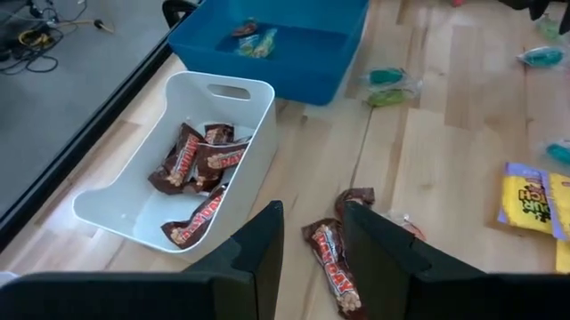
1. how far to strafe and how far to raise or lower to aim at the brown bar at x=337, y=266
right 1.3in / down 4.7in
2. How far does the arm still need to advance before the fingertips are even with the brown bar at x=337, y=266?
around 4.4in
3. Camera view: the white bin at x=134, y=200 left or right of the gripper?
left
